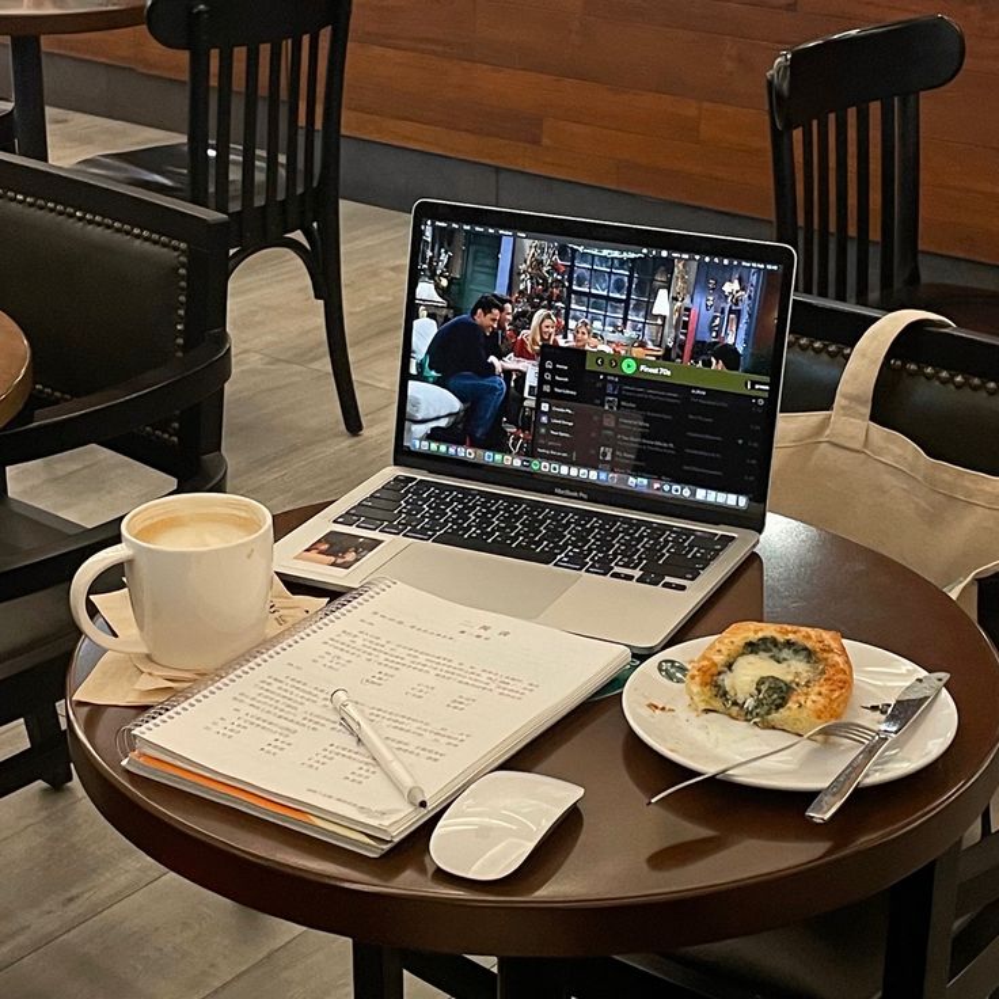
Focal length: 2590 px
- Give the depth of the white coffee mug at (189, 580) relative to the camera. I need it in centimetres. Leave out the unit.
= 162
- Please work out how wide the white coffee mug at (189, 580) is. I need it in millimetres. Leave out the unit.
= 136
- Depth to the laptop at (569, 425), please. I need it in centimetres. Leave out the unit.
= 188
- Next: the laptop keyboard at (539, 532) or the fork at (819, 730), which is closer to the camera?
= fork
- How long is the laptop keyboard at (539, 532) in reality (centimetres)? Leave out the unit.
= 27
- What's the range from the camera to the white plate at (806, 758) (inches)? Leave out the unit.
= 61
